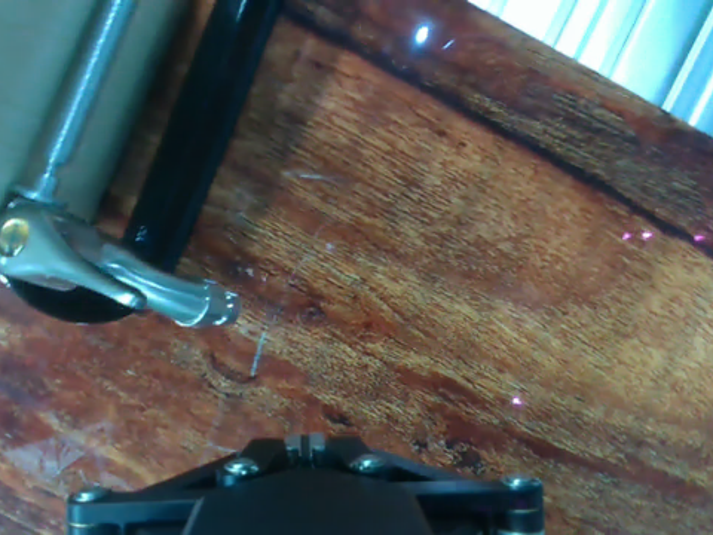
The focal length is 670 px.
The black C-clamp at (195, 134) vs the short lever at (183, 302): is the first one nearer the camera? Reply YES or NO.
NO.
depth from camera for the spot at (318, 45)
42.5 centimeters.
Say how far the spot at (568, 110) is from the short lever at (183, 302).
28.2 centimeters.
What depth does the camera see the spot at (670, 58) at?
43.6 centimeters.
At what distance from the camera does the spot at (514, 440) appear?
44.4 centimeters.
Report the point-to-point distance between the spot at (477, 149) and the black C-clamp at (195, 134).
17.7 centimeters.
I want to know how far the spot at (477, 149) is from the camera.
43.3 centimeters.
For this image, determine the depth of the spot at (568, 110).
43.3 centimeters.
